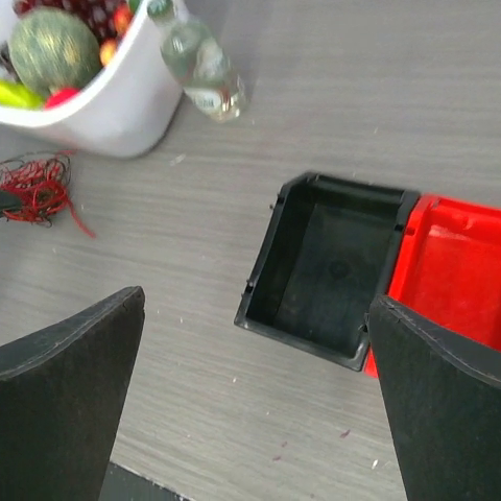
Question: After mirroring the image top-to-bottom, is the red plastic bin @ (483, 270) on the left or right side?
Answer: right

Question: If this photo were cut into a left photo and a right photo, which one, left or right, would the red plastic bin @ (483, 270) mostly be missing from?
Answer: left

